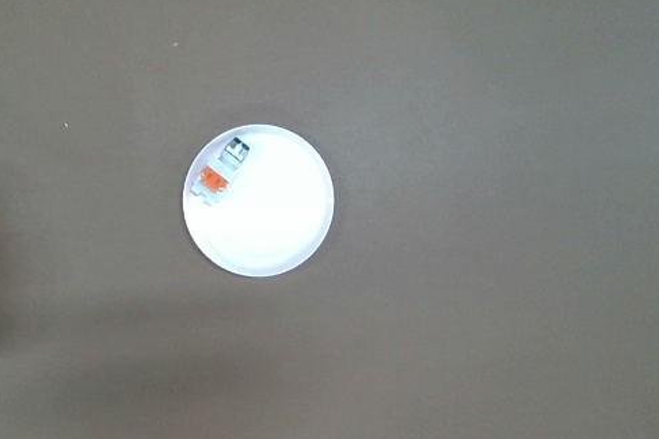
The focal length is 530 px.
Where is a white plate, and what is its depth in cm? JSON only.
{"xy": [271, 218], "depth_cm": 65.7}
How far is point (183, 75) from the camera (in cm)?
64.2
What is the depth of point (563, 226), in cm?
65.4
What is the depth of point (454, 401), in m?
0.683
